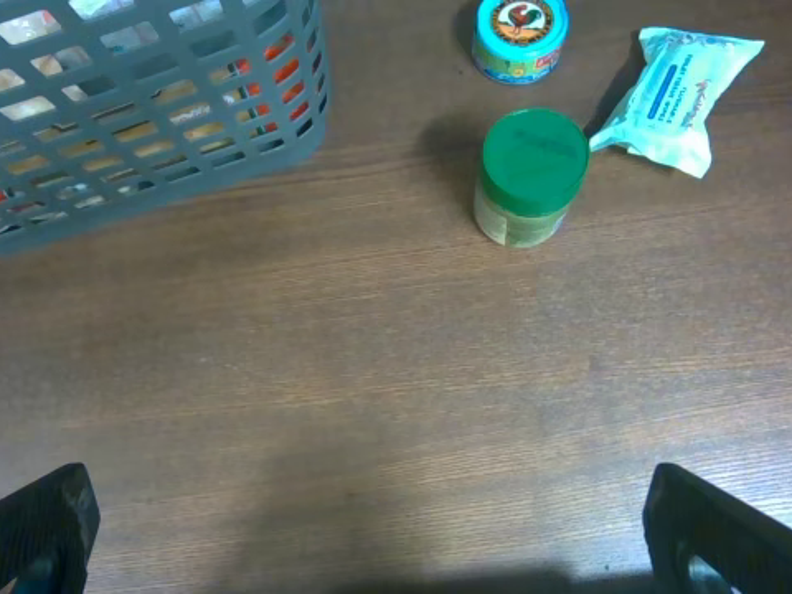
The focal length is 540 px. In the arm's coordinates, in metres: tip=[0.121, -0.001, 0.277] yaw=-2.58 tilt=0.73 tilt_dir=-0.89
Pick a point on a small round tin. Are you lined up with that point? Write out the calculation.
Small round tin: pixel (522, 25)
Going straight down, the gripper lands at: (419, 466)
Offset right in the image ≈ 0.090 m
Offset up in the image ≈ 0.335 m
Image right, in the arm's axes = (cos(yaw), sin(yaw)) = (cos(-2.58), sin(-2.58)) = (-0.846, -0.533)
Image up, in the arm's axes = (-sin(yaw), cos(yaw)) = (0.533, -0.846)
Move = offset right × image right + offset up × image up = 0.090 × (-0.846, -0.533) + 0.335 × (0.533, -0.846) = (0.102, -0.331) m
New position = tip + move = (0.121, -0.001) + (0.102, -0.331) = (0.223, -0.332) m
Length of the move = √(0.102² + (-0.331)²) = 0.346 m
Lined up (within 0.02 m)? 0.346 ≥ 0.02, so no
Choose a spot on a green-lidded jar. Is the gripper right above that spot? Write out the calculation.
Green-lidded jar: pixel (537, 150)
Going straight down, the gripper lands at: (419, 466)
Offset right in the image ≈ 0.080 m
Offset up in the image ≈ 0.191 m
Image right, in the arm's axes = (cos(yaw), sin(yaw)) = (cos(-2.58), sin(-2.58)) = (-0.846, -0.533)
Image up, in the arm's axes = (-sin(yaw), cos(yaw)) = (0.533, -0.846)
Move = offset right × image right + offset up × image up = 0.080 × (-0.846, -0.533) + 0.191 × (0.533, -0.846) = (0.034, -0.204) m
New position = tip + move = (0.121, -0.001) + (0.034, -0.204) = (0.155, -0.205) m
Length of the move = √(0.034² + (-0.204)²) = 0.207 m
Lined up (within 0.02 m)? 0.207 ≥ 0.02, so no
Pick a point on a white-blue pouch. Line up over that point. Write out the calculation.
White-blue pouch: pixel (695, 60)
Going straight down, the gripper lands at: (419, 466)
Offset right in the image ≈ 0.213 m
Offset up in the image ≈ 0.290 m
Image right, in the arm's axes = (cos(yaw), sin(yaw)) = (cos(-2.58), sin(-2.58)) = (-0.846, -0.533)
Image up, in the arm's axes = (-sin(yaw), cos(yaw)) = (0.533, -0.846)
Move = offset right × image right + offset up × image up = 0.213 × (-0.846, -0.533) + 0.290 × (0.533, -0.846) = (-0.026, -0.359) m
New position = tip + move = (0.121, -0.001) + (-0.026, -0.359) = (0.095, -0.360) m
Length of the move = √((-0.026)² + (-0.359)²) = 0.360 m
Already lined up (within 0.02 m)? 0.360 ≥ 0.02, so no
